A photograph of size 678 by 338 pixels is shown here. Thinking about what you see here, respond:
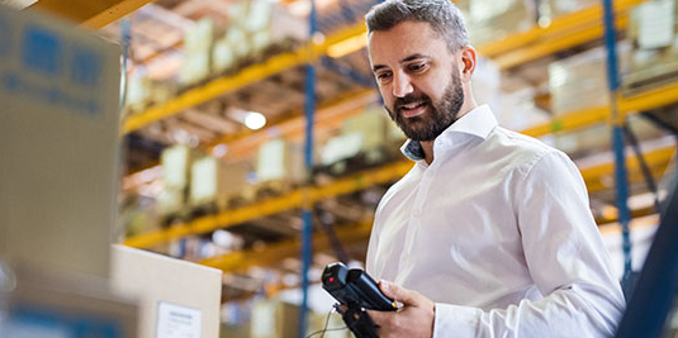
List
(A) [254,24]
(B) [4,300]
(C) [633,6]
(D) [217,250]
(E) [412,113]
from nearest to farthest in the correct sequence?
1. (B) [4,300]
2. (E) [412,113]
3. (C) [633,6]
4. (A) [254,24]
5. (D) [217,250]

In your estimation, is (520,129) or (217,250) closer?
(520,129)

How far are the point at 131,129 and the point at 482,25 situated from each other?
4060mm

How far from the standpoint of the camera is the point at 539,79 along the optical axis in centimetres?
787

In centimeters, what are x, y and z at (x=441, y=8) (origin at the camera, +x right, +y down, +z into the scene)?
(24, -38, 216)

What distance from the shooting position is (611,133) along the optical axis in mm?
5779

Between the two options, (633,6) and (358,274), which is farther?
(633,6)

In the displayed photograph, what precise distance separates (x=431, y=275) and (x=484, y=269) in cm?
12

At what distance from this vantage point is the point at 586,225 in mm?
1819

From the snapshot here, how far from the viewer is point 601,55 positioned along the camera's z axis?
244 inches

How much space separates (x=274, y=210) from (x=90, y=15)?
557cm

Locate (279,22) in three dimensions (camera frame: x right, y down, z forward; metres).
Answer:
(-0.53, -1.30, 8.00)

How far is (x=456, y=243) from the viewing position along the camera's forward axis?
6.37 feet

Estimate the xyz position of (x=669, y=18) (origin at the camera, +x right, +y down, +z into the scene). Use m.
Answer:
(2.00, -0.91, 5.48)

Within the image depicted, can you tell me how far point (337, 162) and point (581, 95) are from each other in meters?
1.92

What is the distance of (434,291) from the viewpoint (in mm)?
1954

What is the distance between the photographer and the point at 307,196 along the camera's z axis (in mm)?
7328

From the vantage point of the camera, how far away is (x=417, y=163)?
2309mm

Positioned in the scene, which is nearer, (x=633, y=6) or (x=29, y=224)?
(x=29, y=224)

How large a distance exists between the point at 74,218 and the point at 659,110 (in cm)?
534

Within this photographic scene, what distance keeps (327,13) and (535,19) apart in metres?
4.33

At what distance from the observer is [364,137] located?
22.6 feet

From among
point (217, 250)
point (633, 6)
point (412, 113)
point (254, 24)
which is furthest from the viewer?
point (217, 250)
